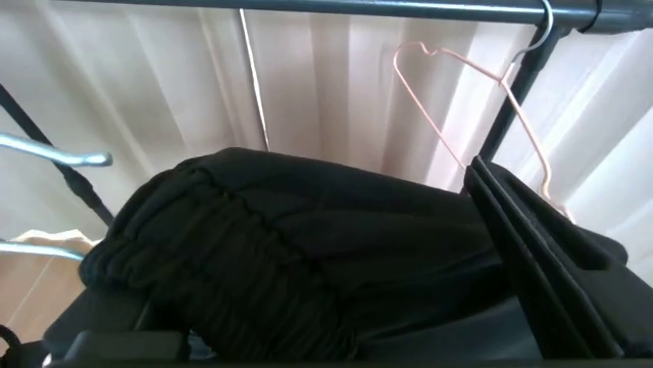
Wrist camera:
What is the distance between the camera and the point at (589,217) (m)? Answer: 0.917 meters
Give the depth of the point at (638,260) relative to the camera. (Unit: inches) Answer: 41.8 inches
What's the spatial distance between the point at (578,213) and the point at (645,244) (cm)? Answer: 29.3 centimeters
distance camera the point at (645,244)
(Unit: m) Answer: 0.983 meters
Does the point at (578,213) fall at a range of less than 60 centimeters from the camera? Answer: no
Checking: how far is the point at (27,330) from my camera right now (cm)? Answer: 126.9 centimeters
